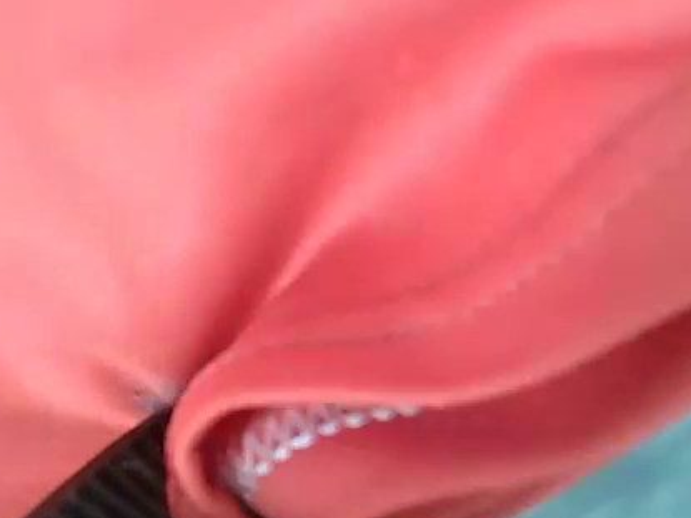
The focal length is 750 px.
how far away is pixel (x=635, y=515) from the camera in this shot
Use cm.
13 cm
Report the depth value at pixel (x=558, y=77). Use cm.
10 cm
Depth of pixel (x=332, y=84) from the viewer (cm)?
10 cm
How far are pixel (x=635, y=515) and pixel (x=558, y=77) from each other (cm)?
8 cm
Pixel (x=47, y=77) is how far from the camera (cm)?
10 cm
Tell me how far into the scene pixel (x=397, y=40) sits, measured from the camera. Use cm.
10 cm
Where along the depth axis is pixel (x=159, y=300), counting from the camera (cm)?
11 cm
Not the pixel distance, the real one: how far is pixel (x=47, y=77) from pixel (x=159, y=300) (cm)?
3 cm
